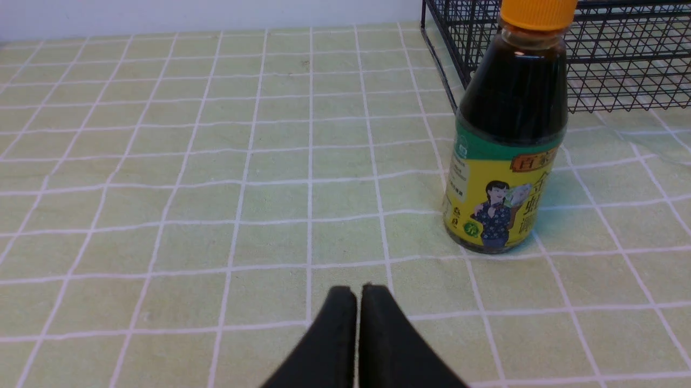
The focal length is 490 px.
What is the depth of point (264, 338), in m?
0.260
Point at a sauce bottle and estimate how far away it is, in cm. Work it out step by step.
Position in the image: (507, 139)
Opposite edges: (457, 115), (564, 132)
Apparent size = sqrt((564 - 457)**2 + (132 - 115)**2) = 108 px
Actual size ~ 5.3 cm
Depth = focal length * actual size / apparent size = 490 * 5.3 / 108 = 24.0 cm
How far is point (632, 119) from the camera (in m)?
0.400
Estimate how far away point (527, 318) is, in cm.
26.6
